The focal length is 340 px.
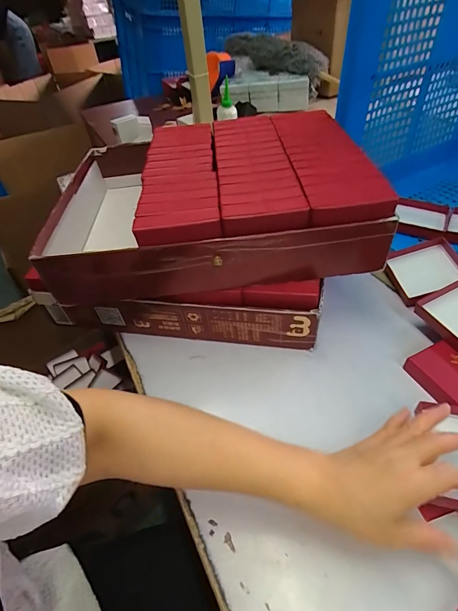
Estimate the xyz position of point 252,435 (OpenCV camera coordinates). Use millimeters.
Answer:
(20, 109, 285)

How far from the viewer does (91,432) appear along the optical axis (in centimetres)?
25.7

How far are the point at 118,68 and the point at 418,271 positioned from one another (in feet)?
7.677

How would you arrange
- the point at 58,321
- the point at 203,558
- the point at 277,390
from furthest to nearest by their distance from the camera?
the point at 58,321 > the point at 277,390 > the point at 203,558

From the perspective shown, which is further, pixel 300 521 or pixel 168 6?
pixel 168 6

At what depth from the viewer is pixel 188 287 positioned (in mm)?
405

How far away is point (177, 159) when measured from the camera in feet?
1.493

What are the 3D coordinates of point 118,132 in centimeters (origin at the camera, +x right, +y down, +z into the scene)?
(-34.5, -53.8, 105.9)

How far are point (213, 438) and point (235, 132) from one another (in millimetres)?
420

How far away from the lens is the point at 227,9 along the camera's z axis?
134.1 centimetres

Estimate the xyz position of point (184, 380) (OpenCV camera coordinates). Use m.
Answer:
(-0.059, 0.100, 0.456)

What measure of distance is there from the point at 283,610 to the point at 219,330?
285mm

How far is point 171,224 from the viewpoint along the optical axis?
0.348 m

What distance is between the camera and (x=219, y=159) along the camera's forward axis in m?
0.442

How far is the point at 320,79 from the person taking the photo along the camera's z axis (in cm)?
104.0

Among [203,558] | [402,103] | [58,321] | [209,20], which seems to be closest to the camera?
[203,558]

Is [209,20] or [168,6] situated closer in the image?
[168,6]

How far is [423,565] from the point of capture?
0.932 ft

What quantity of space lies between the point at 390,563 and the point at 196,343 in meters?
0.315

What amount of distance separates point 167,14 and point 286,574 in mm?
1486

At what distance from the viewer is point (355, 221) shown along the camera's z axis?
0.350 metres

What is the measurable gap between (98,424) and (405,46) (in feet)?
2.096

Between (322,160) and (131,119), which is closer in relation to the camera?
(322,160)
